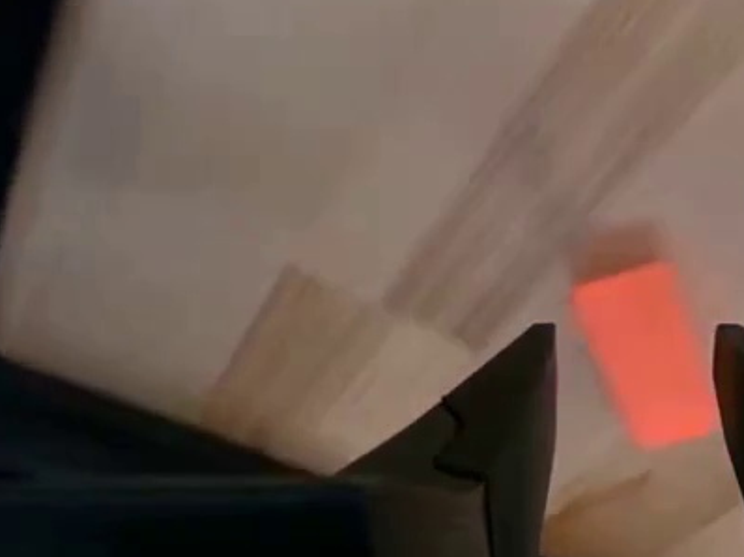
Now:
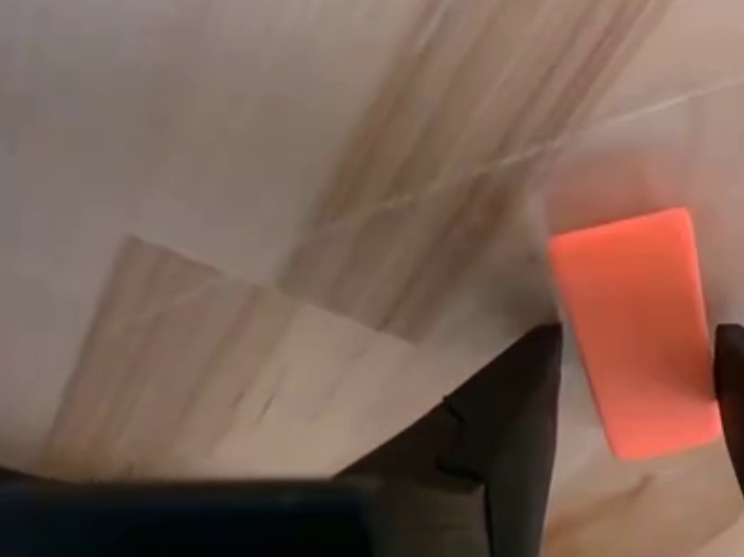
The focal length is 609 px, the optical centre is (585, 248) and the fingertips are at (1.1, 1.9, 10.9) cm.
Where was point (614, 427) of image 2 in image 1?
[626, 421]
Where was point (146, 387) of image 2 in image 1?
[281, 371]
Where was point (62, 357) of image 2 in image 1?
[229, 343]
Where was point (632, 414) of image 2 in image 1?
[646, 408]
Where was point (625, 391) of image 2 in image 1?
[635, 395]
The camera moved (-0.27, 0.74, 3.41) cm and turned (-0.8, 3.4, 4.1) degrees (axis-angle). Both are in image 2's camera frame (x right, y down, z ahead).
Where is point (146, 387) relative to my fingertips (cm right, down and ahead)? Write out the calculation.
In image 1: (281, 371)
Lens distortion: small
Corrected for the turn = (281, 371) rotated by (0.8, -3.4, -4.1) degrees = (245, 389)
Shift in x = 245 - 146 = 99 px
Pixels from centre = 245 - 585 = -340 px
Depth = (focal length · move right - pixels from centre · move ahead) / shift = (609 · (-0.27) - (-340) · 3.41) / 99 = (-164.43 - (-1159.4)) / 99 = 994.97 / 99 = 10.1 cm
Right of the camera = (x - centre x) · depth / focal length = (146 - 585) · 10.1 / 609 = -7.3 cm
Down from the camera = (y - centre y) · depth / focal length = (387 - 248) · 10.1 / 609 = 2.3 cm
From the fingertips = (right, down, depth) - fingertips = (-7.3, 2.3, 10.1) - (1.1, 1.9, 10.9) = (-8.4, 0.4, -0.8) cm
If I closed now, would that point be between the fingertips? no
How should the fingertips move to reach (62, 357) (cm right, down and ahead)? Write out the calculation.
In image 1: (229, 343)
Lens distortion: small
Corrected for the turn = (229, 343) rotated by (0.8, -3.4, -4.1) degrees = (188, 365)
Shift in x = 188 - 62 = 126 px
Pixels from centre = 188 - 585 = -397 px
Depth = (focal length · move right - pixels from centre · move ahead) / shift = (609 · (-0.27) - (-397) · 3.41) / 126 = (-164.43 - (-1353.77)) / 126 = 1189.34 / 126 = 9.4 cm
Right of the camera = (x - centre x) · depth / focal length = (62 - 585) · 9.4 / 609 = -8.1 cm
Down from the camera = (y - centre y) · depth / focal length = (357 - 248) · 9.4 / 609 = 1.7 cm
From the fingertips = (right, down, depth) - fingertips = (-8.1, 1.7, 9.4) - (1.1, 1.9, 10.9) = (-9.2, -0.2, -1.5) cm
If I closed now, would that point be between the fingertips? no
